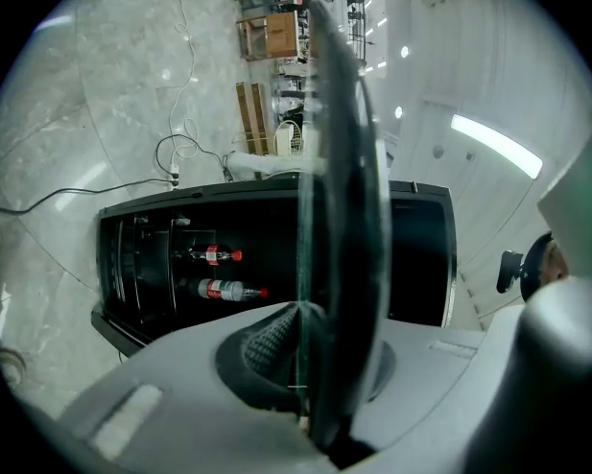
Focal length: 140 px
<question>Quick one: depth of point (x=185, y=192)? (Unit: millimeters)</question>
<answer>Roughly 229mm from the viewpoint.</answer>
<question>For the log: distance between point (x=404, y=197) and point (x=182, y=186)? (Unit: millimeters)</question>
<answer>It comes to 1044mm.</answer>
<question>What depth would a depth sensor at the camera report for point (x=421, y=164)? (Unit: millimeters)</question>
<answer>The depth is 1952mm.</answer>
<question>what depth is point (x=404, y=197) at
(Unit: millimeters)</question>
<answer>Maybe 209mm.</answer>
